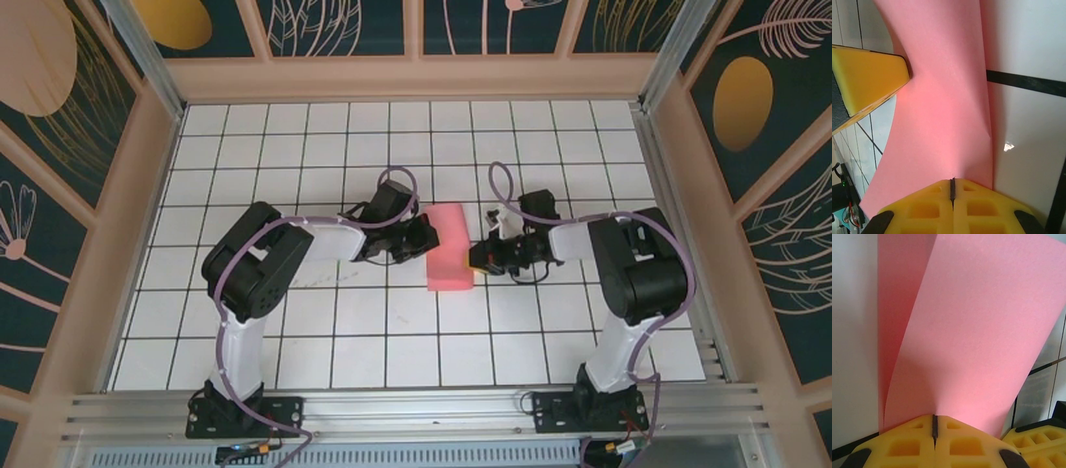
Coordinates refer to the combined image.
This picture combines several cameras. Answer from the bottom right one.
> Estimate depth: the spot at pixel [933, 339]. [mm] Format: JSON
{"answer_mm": 85}
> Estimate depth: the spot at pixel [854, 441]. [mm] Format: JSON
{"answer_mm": 68}
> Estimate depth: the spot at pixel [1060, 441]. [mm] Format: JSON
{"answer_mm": 145}
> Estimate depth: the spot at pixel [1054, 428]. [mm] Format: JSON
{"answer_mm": 158}
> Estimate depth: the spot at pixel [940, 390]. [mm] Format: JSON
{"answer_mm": 95}
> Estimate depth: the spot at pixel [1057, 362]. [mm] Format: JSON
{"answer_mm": 237}
